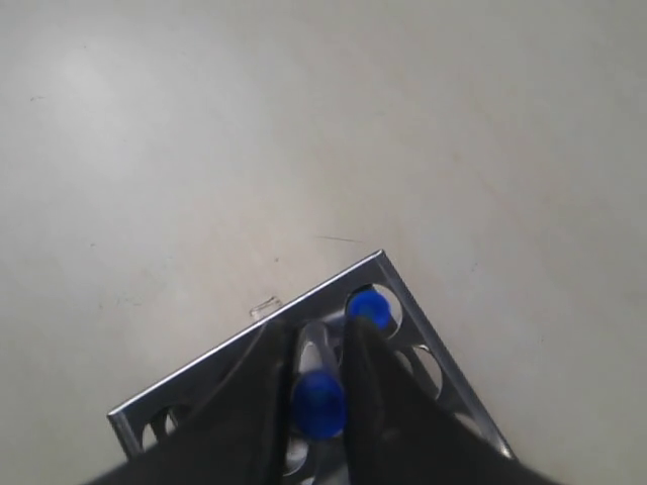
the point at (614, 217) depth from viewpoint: 29.1 centimeters
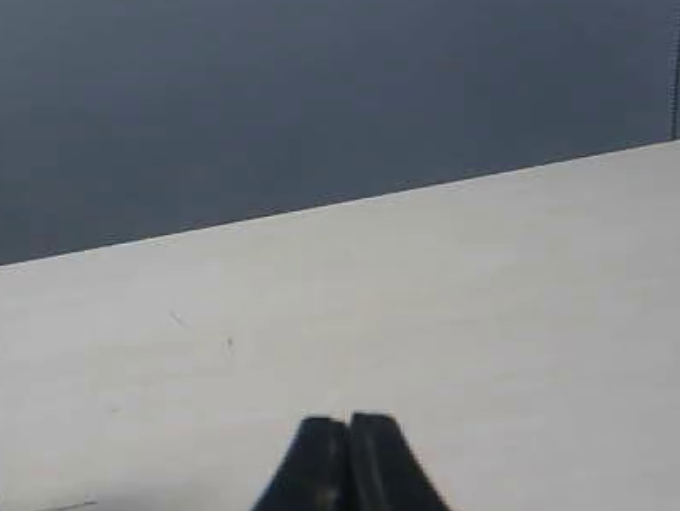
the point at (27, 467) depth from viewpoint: 47.2 centimeters
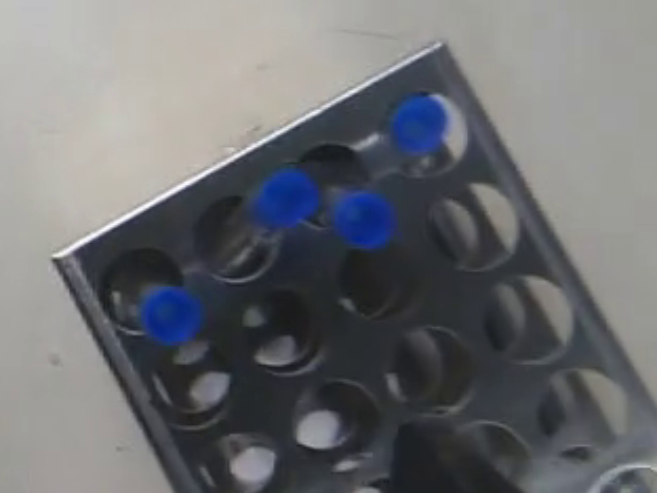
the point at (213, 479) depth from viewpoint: 24.8 centimeters
